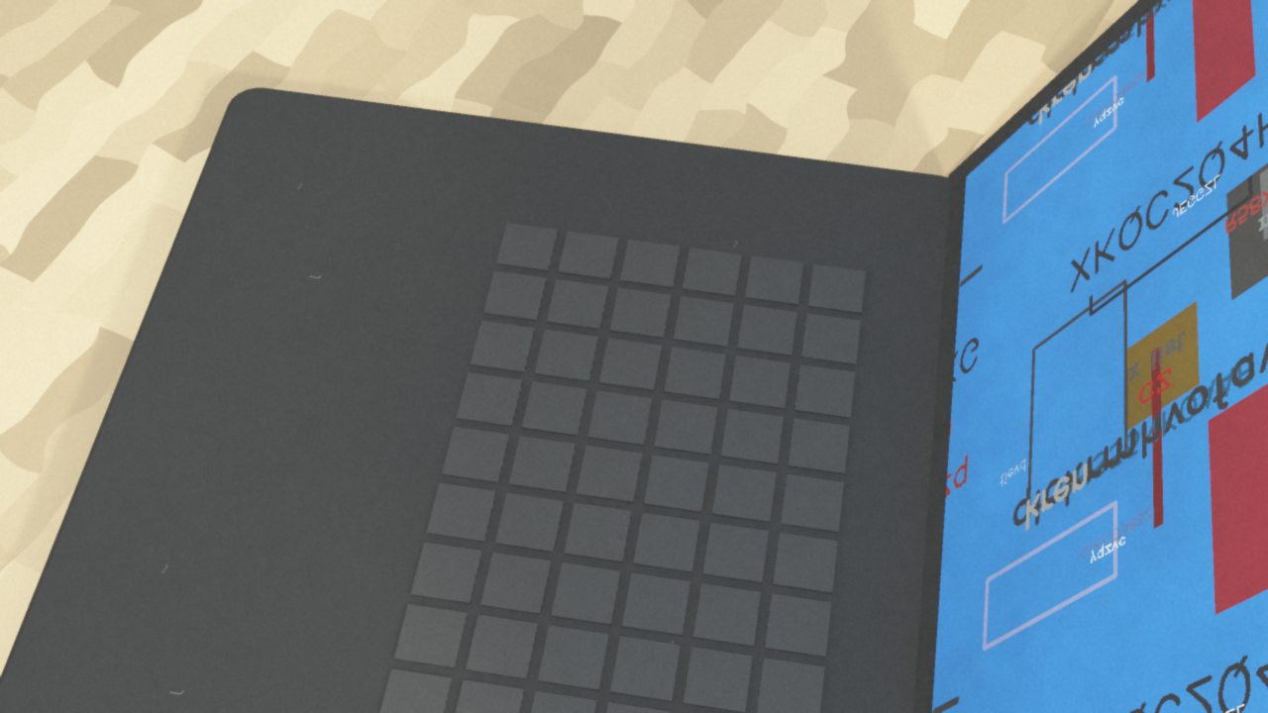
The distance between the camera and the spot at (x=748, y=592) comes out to 0.474 m.
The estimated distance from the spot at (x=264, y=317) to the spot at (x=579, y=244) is 0.097 m.
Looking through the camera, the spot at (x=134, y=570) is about 0.475 m away.
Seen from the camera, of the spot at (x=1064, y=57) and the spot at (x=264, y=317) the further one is the spot at (x=1064, y=57).
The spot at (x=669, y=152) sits 0.566 m from the camera.
